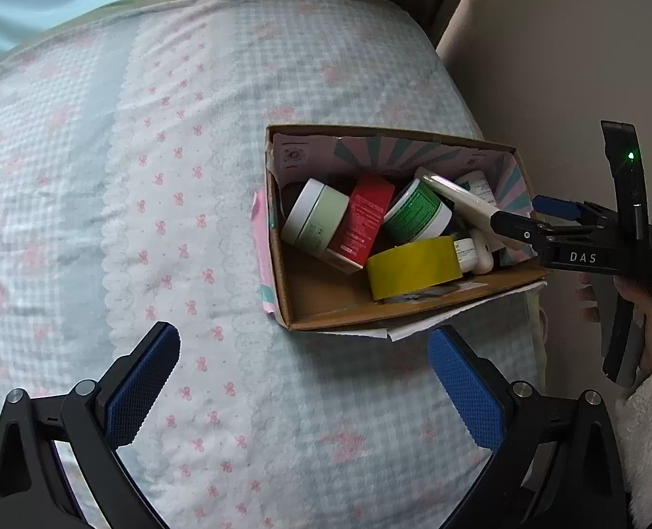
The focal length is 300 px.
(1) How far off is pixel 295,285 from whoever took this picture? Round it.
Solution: ~0.30 metres.
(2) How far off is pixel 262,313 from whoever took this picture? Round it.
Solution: ~0.30 metres.
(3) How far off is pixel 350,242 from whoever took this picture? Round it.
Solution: ~0.29 metres.
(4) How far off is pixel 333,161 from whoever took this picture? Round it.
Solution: ~0.29 metres.
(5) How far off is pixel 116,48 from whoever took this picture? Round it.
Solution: ~0.30 metres.
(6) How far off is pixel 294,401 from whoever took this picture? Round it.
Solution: ~0.28 metres.
